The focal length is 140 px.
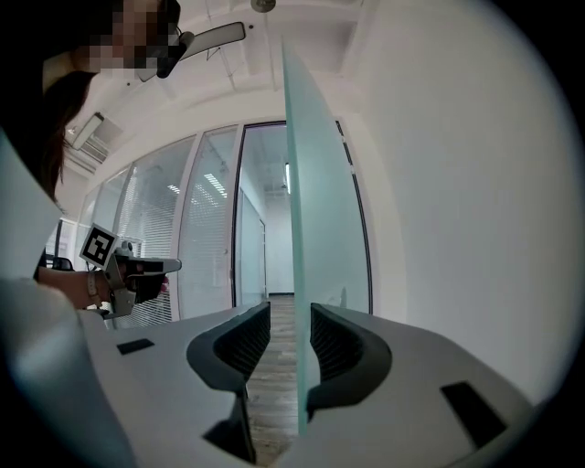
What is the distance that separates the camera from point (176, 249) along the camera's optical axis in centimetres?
84.4

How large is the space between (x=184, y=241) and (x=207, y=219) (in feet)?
0.815

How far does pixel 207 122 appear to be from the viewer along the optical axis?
1092mm

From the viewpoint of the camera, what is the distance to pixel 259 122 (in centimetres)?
105.2

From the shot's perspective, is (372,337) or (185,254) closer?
(372,337)

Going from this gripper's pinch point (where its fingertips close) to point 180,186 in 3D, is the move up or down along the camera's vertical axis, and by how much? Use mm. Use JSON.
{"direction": "up", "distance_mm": 458}

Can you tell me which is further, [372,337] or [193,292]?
[193,292]

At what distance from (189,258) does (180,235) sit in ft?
0.646

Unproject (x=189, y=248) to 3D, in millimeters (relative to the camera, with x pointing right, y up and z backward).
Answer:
(-746, -98, -867)

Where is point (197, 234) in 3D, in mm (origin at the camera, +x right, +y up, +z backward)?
(-683, 2, -886)

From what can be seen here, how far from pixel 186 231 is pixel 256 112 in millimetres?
1284

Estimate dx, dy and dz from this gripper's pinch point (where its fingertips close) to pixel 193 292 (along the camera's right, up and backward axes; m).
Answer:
(-0.691, -0.359, -0.702)

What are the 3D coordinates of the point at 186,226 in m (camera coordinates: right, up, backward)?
(-0.798, 0.065, -0.896)

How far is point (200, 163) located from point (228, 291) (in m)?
1.087

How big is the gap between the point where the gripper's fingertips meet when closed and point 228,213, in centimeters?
92.1

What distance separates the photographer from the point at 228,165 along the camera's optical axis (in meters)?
0.980

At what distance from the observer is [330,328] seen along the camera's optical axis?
0.078 m

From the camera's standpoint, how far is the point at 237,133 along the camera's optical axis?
1044 mm

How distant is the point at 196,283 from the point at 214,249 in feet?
0.911

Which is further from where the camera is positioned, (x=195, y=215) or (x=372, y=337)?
(x=195, y=215)

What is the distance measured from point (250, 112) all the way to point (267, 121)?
25.5 cm

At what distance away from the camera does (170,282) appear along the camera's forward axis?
792 millimetres

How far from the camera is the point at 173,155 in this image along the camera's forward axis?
103.3 centimetres

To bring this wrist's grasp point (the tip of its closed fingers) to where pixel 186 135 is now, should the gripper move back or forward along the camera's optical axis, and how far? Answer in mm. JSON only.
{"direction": "forward", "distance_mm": 958}

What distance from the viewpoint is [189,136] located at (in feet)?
3.475
